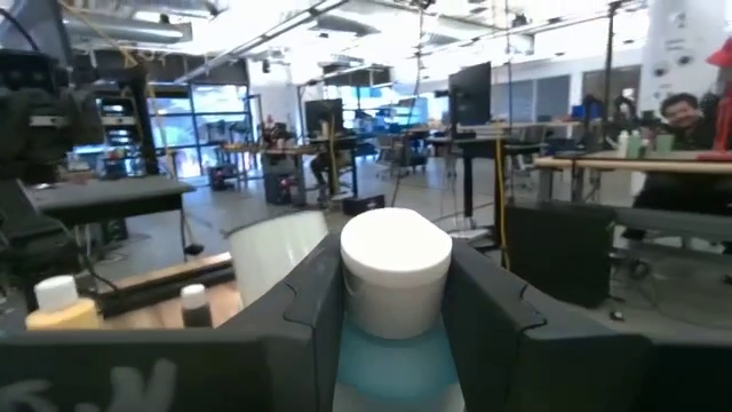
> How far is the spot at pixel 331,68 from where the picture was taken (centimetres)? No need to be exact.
approx. 564 centimetres
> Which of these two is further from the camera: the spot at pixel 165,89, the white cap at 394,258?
the spot at pixel 165,89
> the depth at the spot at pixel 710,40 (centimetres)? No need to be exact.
approx. 273 centimetres
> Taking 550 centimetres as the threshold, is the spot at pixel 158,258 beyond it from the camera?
nope
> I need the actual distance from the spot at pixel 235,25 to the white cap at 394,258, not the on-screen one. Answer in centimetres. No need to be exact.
approx. 568 centimetres
